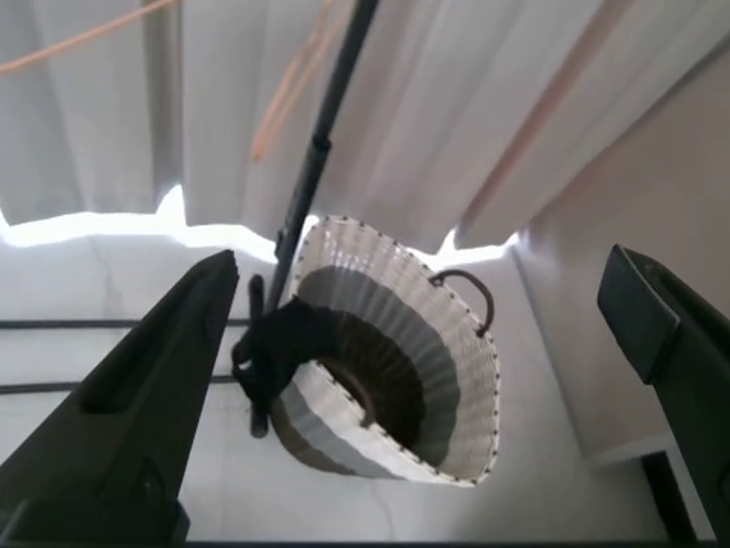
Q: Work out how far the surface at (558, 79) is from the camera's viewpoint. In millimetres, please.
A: Looks like 1040 mm.
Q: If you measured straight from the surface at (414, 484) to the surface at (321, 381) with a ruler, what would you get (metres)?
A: That's roughly 0.574 m.
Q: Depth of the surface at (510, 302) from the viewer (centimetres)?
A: 154.3 cm, roughly.
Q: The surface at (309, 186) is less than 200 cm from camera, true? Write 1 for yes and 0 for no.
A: 1
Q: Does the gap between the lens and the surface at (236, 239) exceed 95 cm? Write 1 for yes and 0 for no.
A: 1
